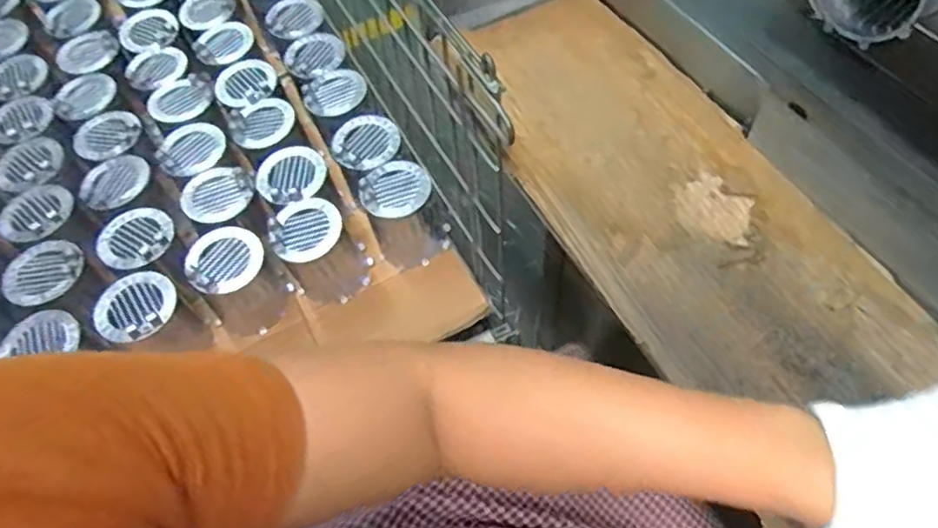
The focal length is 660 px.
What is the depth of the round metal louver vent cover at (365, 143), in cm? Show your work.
Edge pixels: (330, 142), (401, 142)
True size ≈ 9.3 cm
Size in the image = 401 - 330 = 71 px
Depth = focal length × true size / size in the image = 660 × 9.3 / 71 = 86.5 cm
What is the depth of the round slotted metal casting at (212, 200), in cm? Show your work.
Edge pixels: (180, 196), (254, 196)
True size ≈ 9.4 cm
Size in the image = 254 - 180 = 74 px
Depth = focal length × true size / size in the image = 660 × 9.4 / 74 = 83.8 cm
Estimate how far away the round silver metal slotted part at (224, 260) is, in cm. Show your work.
Edge pixels: (184, 260), (264, 260)
True size ≈ 9.4 cm
Size in the image = 264 - 184 = 80 px
Depth = focal length × true size / size in the image = 660 × 9.4 / 80 = 77.5 cm
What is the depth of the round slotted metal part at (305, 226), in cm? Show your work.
Edge pixels: (269, 231), (343, 231)
True size ≈ 8.8 cm
Size in the image = 343 - 269 = 74 px
Depth = focal length × true size / size in the image = 660 × 8.8 / 74 = 78.5 cm
